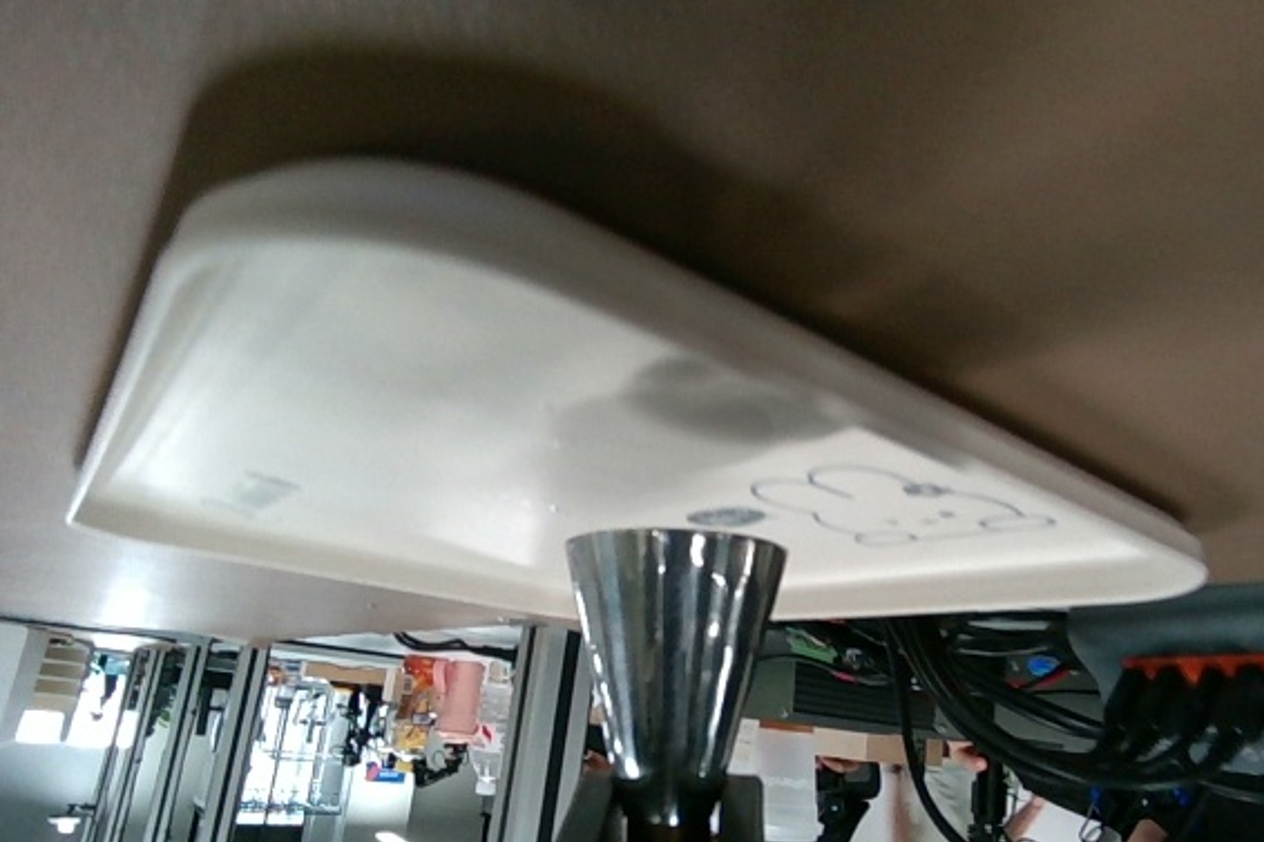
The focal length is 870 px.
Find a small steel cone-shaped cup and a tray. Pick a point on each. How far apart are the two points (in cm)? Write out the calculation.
Small steel cone-shaped cup: at (671, 630), depth ≈ 13.7 cm
Tray: at (445, 367), depth ≈ 14.8 cm
Difference across the image ≈ 5.9 cm
Depth difference = 14.8 − 13.7 = 1.1 cm
Distance = √(difference across the image² + depth difference²) = √(5.9² + 1.1²) = 6.0 cm
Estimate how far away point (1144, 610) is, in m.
0.32
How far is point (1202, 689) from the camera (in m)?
0.30
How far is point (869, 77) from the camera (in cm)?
7.9
